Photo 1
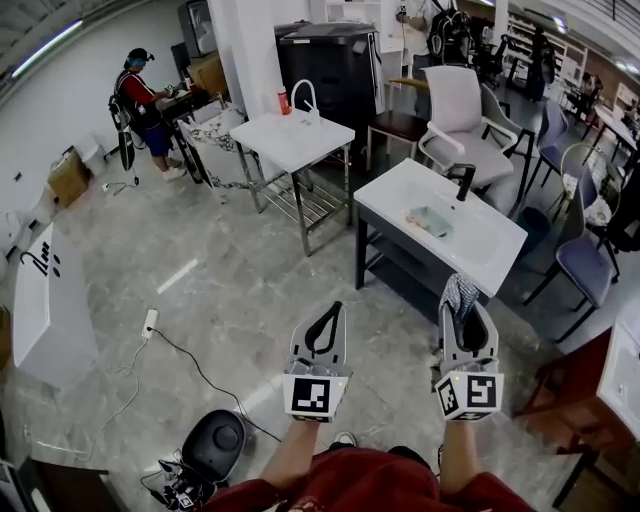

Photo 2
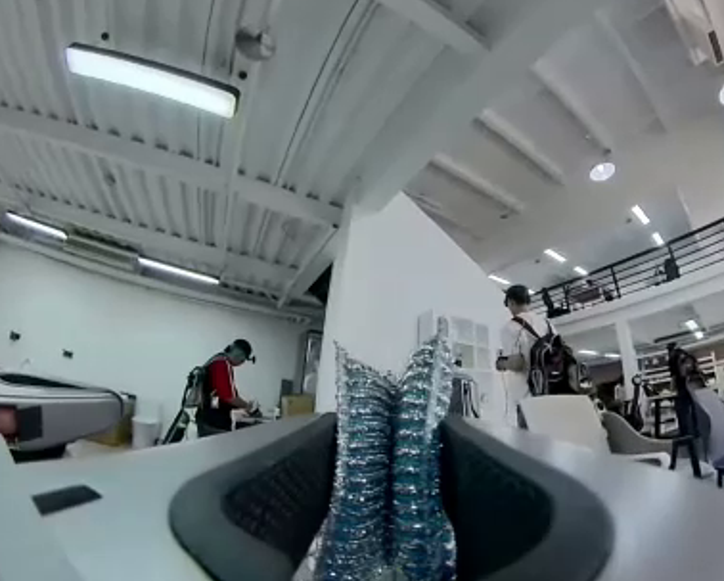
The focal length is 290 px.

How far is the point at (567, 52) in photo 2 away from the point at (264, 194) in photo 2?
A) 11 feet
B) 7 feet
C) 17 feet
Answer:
C) 17 feet
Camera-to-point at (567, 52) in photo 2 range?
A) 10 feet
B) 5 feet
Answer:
A) 10 feet
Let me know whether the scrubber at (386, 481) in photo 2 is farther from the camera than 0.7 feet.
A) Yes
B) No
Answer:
B) No
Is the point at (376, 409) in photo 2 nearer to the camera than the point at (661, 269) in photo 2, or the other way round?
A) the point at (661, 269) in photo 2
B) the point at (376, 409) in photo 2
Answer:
B) the point at (376, 409) in photo 2
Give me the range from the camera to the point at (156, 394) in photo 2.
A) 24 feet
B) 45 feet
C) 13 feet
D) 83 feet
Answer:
C) 13 feet
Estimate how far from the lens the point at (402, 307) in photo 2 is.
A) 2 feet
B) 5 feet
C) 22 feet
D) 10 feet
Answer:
D) 10 feet
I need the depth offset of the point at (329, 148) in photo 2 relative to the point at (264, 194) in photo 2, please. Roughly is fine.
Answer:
-1 foot
